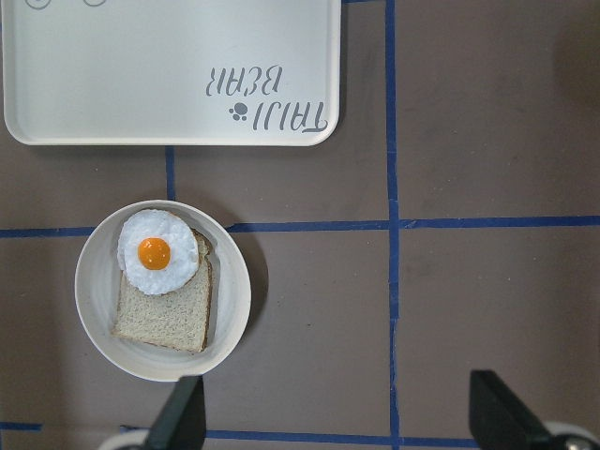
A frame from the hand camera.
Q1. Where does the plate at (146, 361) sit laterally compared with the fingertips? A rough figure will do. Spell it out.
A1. seven inches left

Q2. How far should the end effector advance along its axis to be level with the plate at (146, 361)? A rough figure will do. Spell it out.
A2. twelve inches

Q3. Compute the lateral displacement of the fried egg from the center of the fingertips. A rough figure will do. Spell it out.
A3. six inches left

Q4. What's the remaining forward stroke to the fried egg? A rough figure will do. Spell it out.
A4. twelve inches

